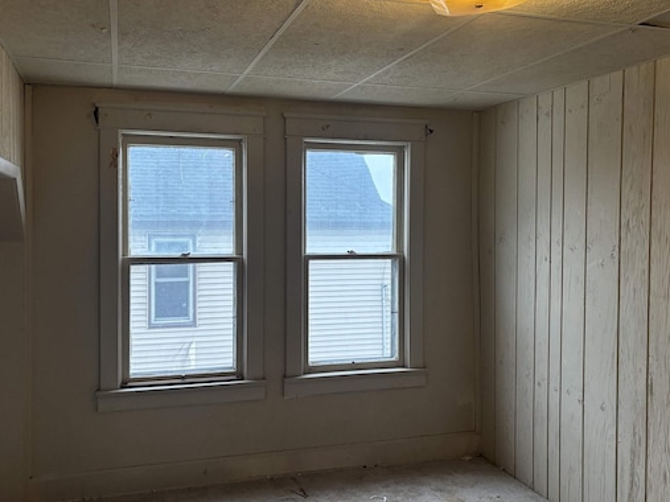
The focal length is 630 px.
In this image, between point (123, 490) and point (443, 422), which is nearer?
point (123, 490)

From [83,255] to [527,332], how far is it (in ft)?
8.44

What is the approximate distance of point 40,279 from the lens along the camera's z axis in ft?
11.1

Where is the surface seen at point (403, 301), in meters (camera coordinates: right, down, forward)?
(0.44, 0.33, 4.12)

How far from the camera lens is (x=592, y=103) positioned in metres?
3.17

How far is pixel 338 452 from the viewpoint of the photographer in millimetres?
3970

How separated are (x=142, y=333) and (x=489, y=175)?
2.36 meters

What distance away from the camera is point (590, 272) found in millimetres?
3251

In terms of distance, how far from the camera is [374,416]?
13.3 ft

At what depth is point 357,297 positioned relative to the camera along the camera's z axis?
4.06 m

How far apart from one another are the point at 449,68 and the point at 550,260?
4.15 feet

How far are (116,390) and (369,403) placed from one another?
1.54m

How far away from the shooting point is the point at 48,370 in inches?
135

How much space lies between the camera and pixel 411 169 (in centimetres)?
404

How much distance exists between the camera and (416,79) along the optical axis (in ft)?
10.5

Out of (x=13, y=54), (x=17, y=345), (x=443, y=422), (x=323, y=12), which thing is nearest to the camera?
(x=323, y=12)

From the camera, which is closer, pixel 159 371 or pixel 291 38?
pixel 291 38

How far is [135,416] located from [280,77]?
6.73ft

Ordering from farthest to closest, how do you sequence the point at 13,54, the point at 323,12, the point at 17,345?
the point at 17,345, the point at 13,54, the point at 323,12

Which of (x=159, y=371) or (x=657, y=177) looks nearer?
(x=657, y=177)

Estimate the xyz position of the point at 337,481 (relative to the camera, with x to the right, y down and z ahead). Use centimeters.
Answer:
(1, 137, 377)

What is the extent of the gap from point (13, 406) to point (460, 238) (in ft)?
9.26

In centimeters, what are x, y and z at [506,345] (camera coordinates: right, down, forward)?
(106, 58, 394)
